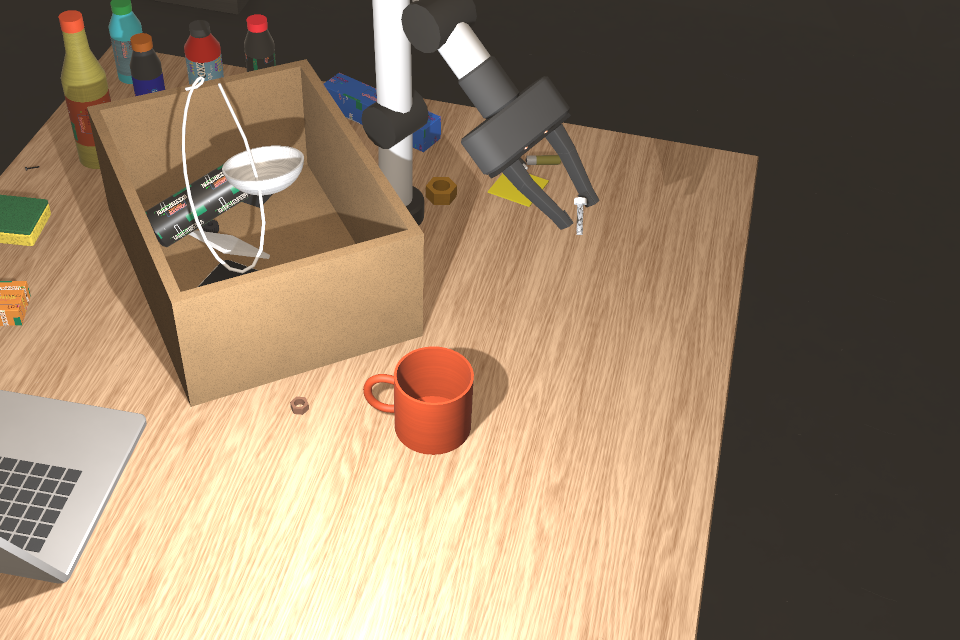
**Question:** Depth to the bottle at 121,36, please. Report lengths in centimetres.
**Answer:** About 188 centimetres from the camera.

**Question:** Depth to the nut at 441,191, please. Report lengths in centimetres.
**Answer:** Maybe 175 centimetres.

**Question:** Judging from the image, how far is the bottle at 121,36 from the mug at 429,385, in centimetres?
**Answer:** Straight line: 81 centimetres.

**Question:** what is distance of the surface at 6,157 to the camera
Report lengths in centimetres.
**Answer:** It's 288 centimetres away.

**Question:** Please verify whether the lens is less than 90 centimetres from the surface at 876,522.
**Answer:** No.

